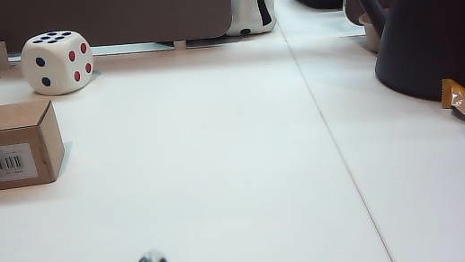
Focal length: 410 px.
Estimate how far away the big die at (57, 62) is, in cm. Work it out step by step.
Actual size ≈ 11.1 cm
Edges: (20, 68), (93, 58)
Size in the image = √((93 − 20)² + (68 − 58)²) = 74 px
Distance from the camera = focal length × actual size / size in the image = 410 × 11.1 / 74 = 61.5 cm
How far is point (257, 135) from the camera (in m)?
0.467
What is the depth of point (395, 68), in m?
0.532
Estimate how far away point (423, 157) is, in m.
0.401
